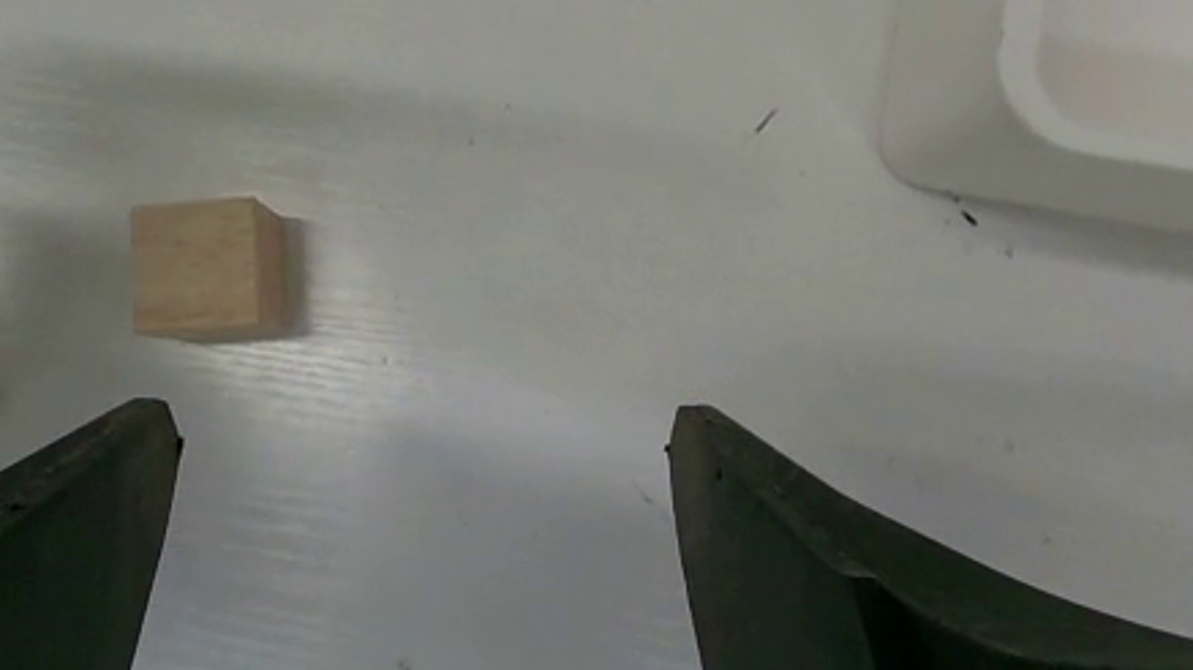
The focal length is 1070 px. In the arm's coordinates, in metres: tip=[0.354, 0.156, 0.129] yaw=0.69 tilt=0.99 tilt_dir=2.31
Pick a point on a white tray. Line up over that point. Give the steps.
White tray: at (1172, 83)
Where the gripper would land: (477, 425)
Offset right in the image ≈ 0.171 m
Offset up in the image ≈ 0.083 m
Image right, in the arm's axes = (cos(yaw), sin(yaw)) = (cos(0.69), sin(0.69)) = (0.771, 0.637)
Image up, in the arm's axes = (-sin(yaw), cos(yaw)) = (-0.637, 0.771)
Move = offset right * image right + offset up * image up = 0.171 * (0.771, 0.637) + 0.083 * (-0.637, 0.771) = (0.079, 0.173) m
New position = tip + move = (0.354, 0.156) + (0.079, 0.173) = (0.433, 0.329) m
Distance to move = sqrt(0.079^2 + 0.173^2) = 0.190 m
Already lined up (within 0.02 m)? 0.190 >= 0.02, so no
